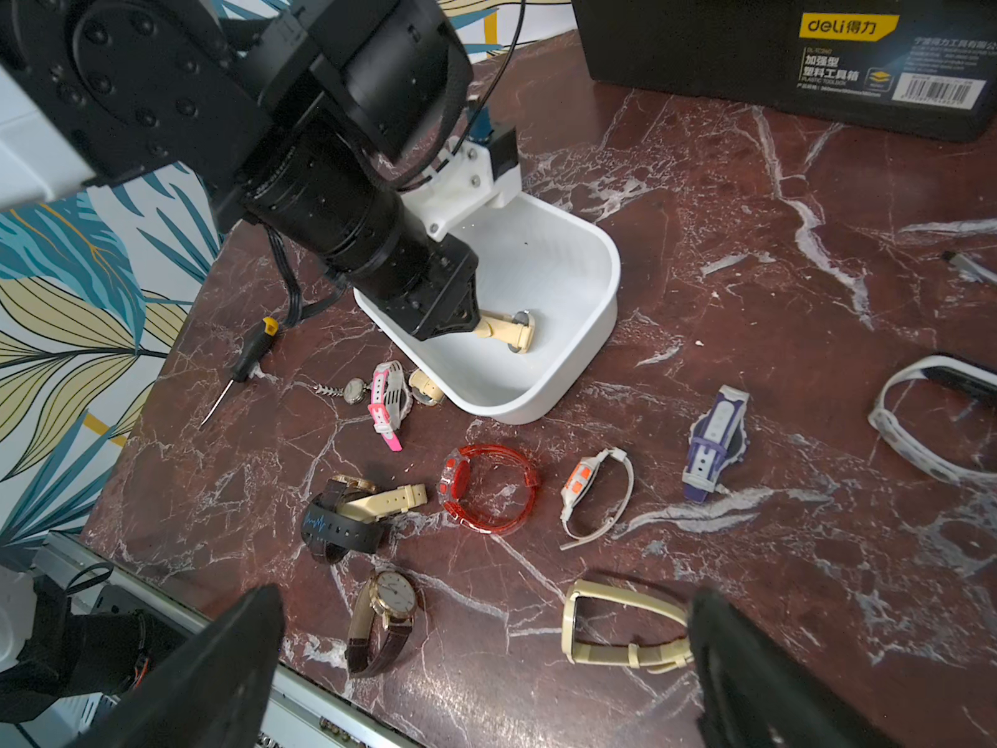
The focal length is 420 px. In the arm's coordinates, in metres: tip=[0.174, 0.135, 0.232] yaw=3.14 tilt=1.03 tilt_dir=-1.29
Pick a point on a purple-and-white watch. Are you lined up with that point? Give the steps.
Purple-and-white watch: at (718, 432)
Where the gripper would land, going straight down: (623, 615)
Error right in the picture ≈ 0.075 m
Error up in the picture ≈ 0.091 m
Picture right, in the arm's axes = (cos(yaw), sin(yaw)) = (cos(3.14), sin(3.14)) = (-1.000, 0.002)
Picture up, in the arm's axes = (-sin(yaw), cos(yaw)) = (-0.002, -1.000)
Move = error right × picture right + error up × picture up = 0.075 × (-1.000, 0.002) + 0.091 × (-0.002, -1.000) = (-0.075, -0.091) m
Target = tip + move = (0.174, 0.135) + (-0.075, -0.091) = (0.099, 0.044) m
Length of the move = √((-0.075)² + (-0.091)²) = 0.118 m
Lined up (within 0.02 m)? 0.118 ≥ 0.02, so no
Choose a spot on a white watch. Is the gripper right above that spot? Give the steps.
White watch: at (942, 369)
Where the gripper would land, going straight down: (623, 615)
Error right in the picture ≈ 0.196 m
Error up in the picture ≈ 0.116 m
Picture right, in the arm's axes = (cos(yaw), sin(yaw)) = (cos(3.14), sin(3.14)) = (-1.000, 0.002)
Picture up, in the arm's axes = (-sin(yaw), cos(yaw)) = (-0.002, -1.000)
Move = error right × picture right + error up × picture up = 0.196 × (-1.000, 0.002) + 0.116 × (-0.002, -1.000) = (-0.196, -0.116) m
Target = tip + move = (0.174, 0.135) + (-0.196, -0.116) = (-0.022, 0.019) m
Length of the move = √((-0.196)² + (-0.116)²) = 0.228 m
Lined up (within 0.02 m)? 0.228 ≥ 0.02, so no
